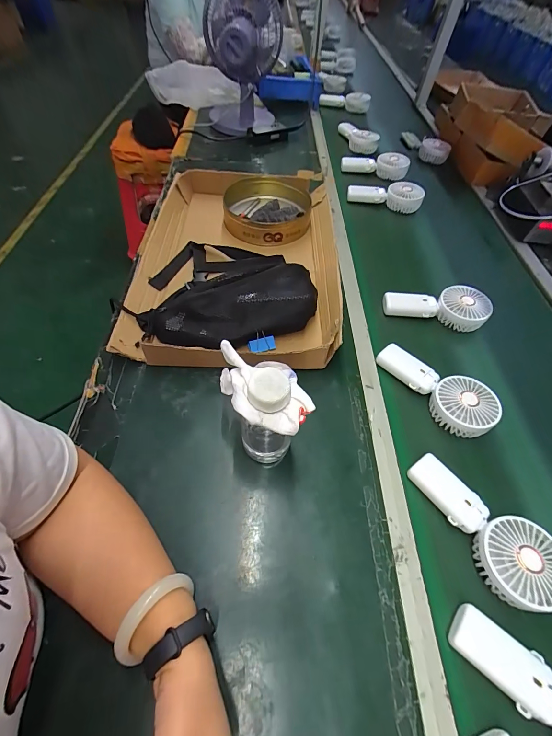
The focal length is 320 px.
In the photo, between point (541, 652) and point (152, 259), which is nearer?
point (541, 652)

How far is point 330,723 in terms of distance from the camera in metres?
0.289

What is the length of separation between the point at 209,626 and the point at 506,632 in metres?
0.300

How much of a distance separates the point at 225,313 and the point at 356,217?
55.1 cm

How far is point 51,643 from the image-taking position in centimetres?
30.9

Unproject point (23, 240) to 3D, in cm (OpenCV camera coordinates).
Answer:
(-119.6, -60.2, 153.6)

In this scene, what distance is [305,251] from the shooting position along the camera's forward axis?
68.6cm

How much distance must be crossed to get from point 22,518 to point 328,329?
17.01 inches

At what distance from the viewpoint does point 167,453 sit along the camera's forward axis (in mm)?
429

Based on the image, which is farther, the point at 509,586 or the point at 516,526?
the point at 516,526

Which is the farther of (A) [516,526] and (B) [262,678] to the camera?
(A) [516,526]

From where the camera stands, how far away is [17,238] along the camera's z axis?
60.83 inches

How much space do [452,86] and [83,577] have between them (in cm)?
180.7

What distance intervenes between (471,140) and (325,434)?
3.395 feet

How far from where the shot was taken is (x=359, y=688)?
0.301m

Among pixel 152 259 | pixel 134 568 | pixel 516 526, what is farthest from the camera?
pixel 152 259

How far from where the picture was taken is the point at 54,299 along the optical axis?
4.642 ft

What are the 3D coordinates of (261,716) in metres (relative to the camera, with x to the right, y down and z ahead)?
(-0.013, 0.312, 0.291)

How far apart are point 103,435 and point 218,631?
0.869ft

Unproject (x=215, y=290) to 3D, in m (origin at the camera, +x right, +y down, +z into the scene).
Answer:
(-0.093, -0.120, 0.501)

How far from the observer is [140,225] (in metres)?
1.371

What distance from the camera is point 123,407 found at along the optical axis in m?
0.453

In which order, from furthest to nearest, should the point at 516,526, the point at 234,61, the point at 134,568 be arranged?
the point at 234,61
the point at 516,526
the point at 134,568
